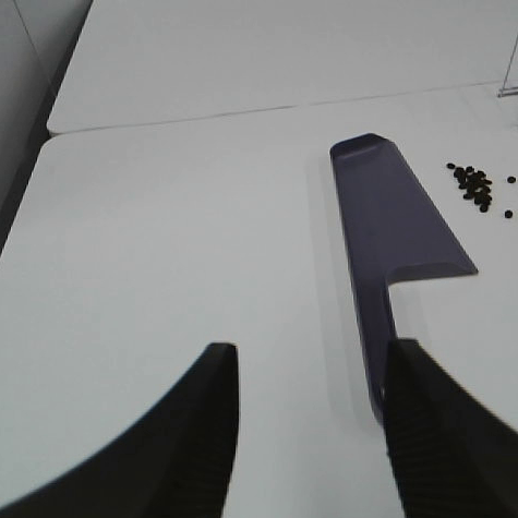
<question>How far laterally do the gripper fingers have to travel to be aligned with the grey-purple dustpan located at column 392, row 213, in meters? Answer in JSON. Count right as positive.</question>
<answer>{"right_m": 0.071}</answer>
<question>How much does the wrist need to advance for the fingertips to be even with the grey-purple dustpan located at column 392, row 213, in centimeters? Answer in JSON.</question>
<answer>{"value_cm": 29.9}</answer>
